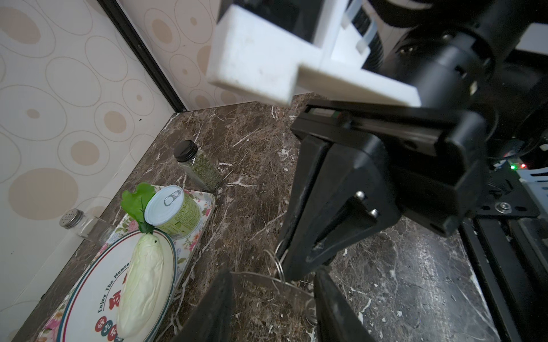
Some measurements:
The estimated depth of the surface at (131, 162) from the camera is 23 in.
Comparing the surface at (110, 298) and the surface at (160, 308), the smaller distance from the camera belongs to the surface at (160, 308).
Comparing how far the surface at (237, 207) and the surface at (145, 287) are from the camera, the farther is the surface at (237, 207).
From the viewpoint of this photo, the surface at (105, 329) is 12 in away.
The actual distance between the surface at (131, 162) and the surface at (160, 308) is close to 18 in.
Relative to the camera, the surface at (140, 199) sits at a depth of 13 in.
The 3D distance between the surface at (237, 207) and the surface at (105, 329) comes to 10 in.
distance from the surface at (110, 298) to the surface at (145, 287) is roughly 4 in
